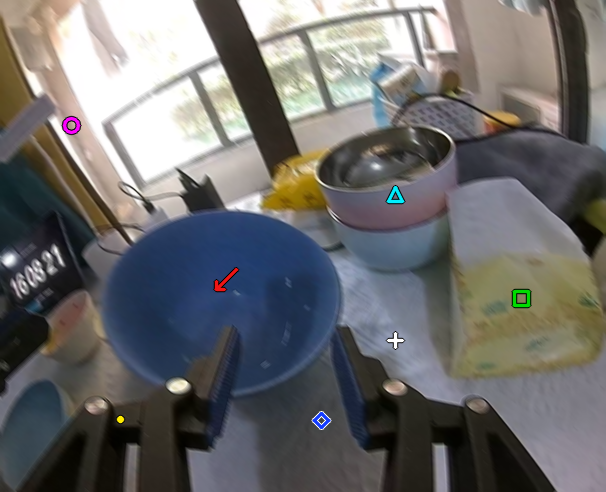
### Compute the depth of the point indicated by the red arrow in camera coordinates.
around 24.1 cm

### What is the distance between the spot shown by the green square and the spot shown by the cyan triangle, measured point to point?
around 10.6 cm

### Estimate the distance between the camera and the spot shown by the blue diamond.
around 17.2 cm

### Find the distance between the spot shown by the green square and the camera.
around 13.0 cm

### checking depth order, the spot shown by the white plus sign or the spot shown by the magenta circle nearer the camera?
the spot shown by the white plus sign

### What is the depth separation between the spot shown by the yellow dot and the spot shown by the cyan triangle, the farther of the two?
around 12.0 cm

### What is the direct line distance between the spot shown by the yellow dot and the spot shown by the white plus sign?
around 19.2 cm

